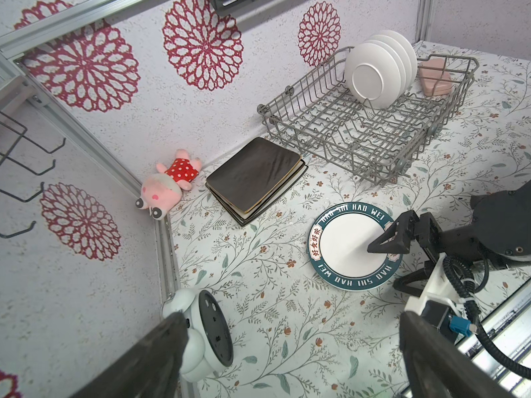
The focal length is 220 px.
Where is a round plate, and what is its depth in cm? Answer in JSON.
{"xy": [352, 223], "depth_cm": 47.0}
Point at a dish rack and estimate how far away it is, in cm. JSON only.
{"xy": [315, 118], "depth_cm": 74.3}
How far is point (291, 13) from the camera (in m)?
0.67
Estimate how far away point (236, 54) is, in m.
0.66
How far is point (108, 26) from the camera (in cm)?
49.9
